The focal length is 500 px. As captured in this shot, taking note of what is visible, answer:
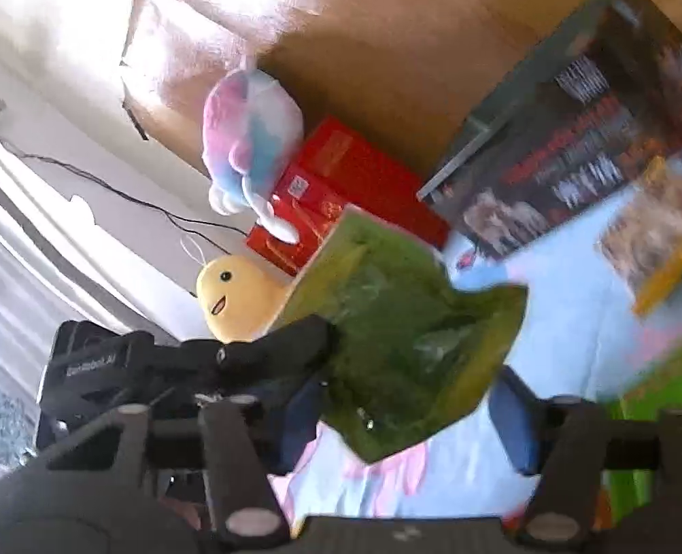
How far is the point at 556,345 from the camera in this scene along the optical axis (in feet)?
0.782

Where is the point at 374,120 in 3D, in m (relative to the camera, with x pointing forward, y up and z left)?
(0.577, 0.184, -0.037)

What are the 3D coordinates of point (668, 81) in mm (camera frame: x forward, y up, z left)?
(218, 106, -175)

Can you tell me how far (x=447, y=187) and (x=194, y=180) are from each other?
658 mm

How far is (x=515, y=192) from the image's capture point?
316mm

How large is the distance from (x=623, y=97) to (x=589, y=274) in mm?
97

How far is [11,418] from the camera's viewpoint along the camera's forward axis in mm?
1607

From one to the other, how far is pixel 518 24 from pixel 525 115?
0.636ft

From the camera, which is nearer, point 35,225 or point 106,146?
point 106,146

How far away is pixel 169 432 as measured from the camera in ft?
0.276

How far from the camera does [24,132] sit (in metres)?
0.899

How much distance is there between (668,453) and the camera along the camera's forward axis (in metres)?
0.066

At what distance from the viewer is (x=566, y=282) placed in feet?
0.876

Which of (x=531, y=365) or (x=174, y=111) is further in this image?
(x=174, y=111)

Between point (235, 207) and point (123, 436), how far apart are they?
57.1cm

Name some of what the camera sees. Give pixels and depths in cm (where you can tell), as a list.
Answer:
- small nut packet (664, 236): 16.9 cm
- dark box (579, 148): 26.0 cm
- thin olive-green pouch (416, 338)

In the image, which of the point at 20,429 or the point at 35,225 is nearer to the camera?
the point at 35,225

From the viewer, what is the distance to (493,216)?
345 millimetres
